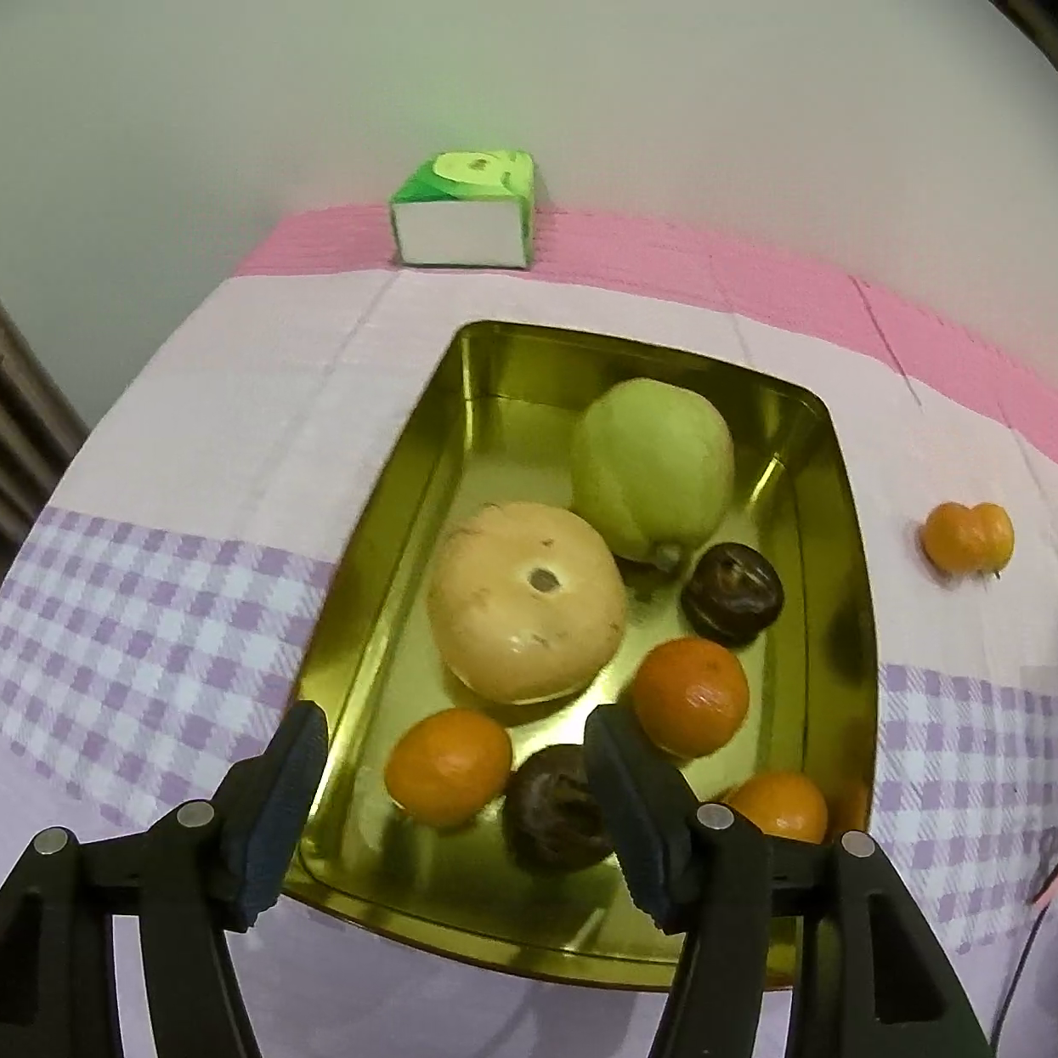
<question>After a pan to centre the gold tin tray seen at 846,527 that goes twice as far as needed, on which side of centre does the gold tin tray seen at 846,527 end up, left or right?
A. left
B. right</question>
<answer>A.</answer>
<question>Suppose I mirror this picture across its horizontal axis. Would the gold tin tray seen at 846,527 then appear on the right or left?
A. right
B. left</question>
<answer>A.</answer>
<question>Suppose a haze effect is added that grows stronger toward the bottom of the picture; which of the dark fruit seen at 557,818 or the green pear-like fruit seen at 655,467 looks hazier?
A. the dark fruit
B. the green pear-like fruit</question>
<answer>A.</answer>
